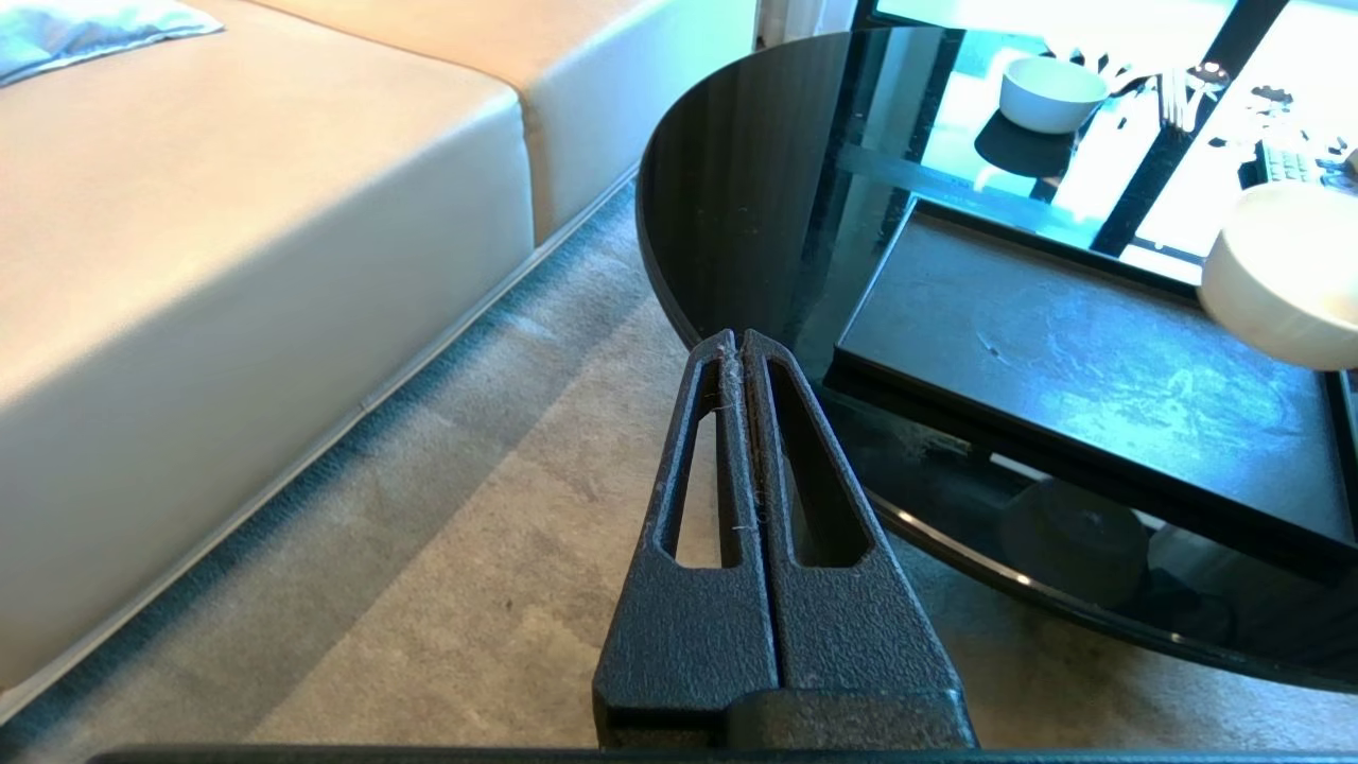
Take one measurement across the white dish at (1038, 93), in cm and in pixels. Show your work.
Physical size: about 10.7 cm
Edges: (1002, 86), (1099, 105)
Size in the image = sqrt((1099 - 1002)^2 + (105 - 86)^2) = 99 px
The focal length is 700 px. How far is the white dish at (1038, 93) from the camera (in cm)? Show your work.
Depth = focal length * physical size / size in the image = 700 * 10.7 / 99 = 75.7 cm
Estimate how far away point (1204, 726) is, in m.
0.794
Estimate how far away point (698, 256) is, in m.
0.611
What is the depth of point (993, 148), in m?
0.783
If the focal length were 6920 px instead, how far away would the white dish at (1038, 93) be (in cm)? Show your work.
Depth = focal length * physical size / size in the image = 6920 * 10.7 / 99 = 747.9 cm
